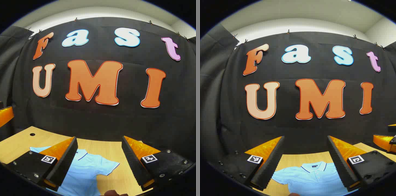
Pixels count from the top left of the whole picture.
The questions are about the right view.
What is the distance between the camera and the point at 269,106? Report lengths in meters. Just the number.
0.615
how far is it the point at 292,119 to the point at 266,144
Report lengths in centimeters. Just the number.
49.4
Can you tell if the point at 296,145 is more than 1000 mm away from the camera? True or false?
false
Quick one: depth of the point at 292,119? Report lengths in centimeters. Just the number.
60.0
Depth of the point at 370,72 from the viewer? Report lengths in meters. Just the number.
0.585
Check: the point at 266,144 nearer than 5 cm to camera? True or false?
false
